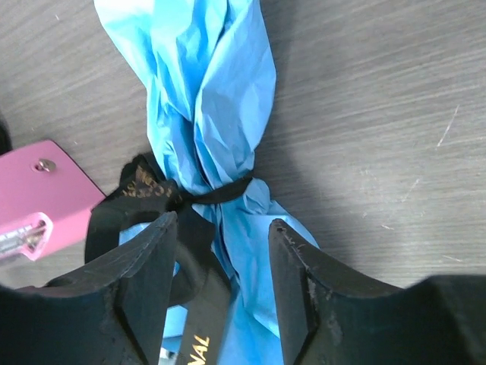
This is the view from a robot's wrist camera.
- Which side of the pink case at <19, 193> would you tap to send it away from the middle of the picture, left or right?
- Right.
- A hand reaching in from which edge of the photo is less likely to knock the pink case at <19, 193>, left or right?
- Right.
